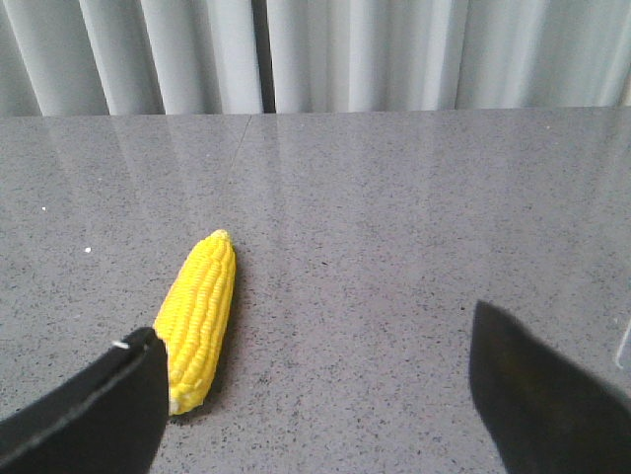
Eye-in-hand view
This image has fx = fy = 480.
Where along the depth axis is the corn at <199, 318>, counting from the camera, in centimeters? approx. 33.2 cm
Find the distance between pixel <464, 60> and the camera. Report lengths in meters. approx. 0.714 m
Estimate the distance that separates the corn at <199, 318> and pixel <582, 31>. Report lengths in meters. approx. 0.652 m
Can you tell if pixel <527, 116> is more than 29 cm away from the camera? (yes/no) yes
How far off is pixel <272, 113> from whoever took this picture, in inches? approx. 30.3 in
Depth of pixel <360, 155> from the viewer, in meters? approx. 0.623 m
